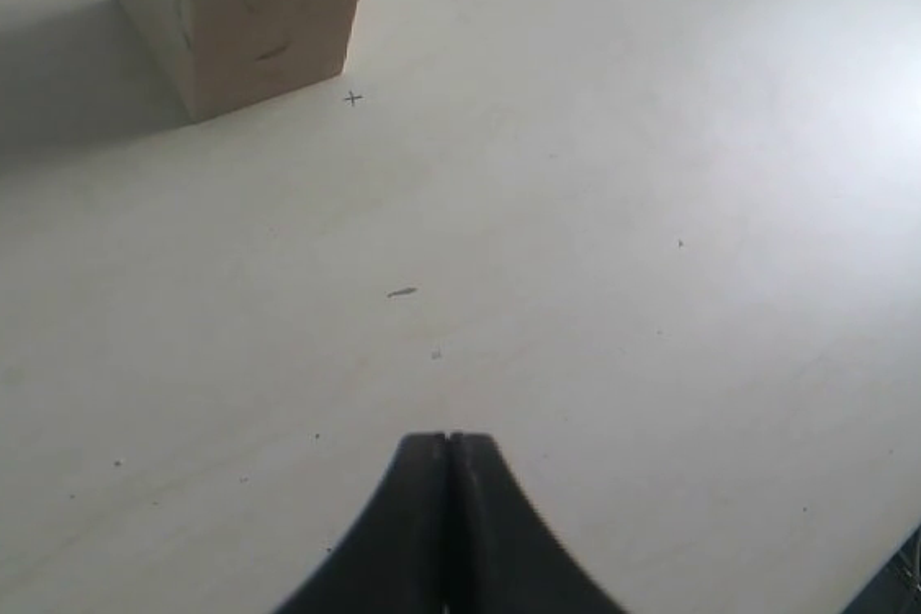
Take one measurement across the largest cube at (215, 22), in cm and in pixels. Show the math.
Physical size ≈ 10.1 cm
Edges: (131, 22), (352, 22)
Apparent size = 352 - 131 = 221 px
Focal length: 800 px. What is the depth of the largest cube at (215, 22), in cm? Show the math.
Depth = focal length * physical size / apparent size = 800 * 10.1 / 221 = 36.6 cm
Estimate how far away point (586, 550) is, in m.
0.32
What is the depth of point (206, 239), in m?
0.34
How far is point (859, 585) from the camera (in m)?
0.35
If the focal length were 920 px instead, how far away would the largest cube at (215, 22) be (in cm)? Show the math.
Depth = focal length * physical size / apparent size = 920 * 10.1 / 221 = 42.0 cm
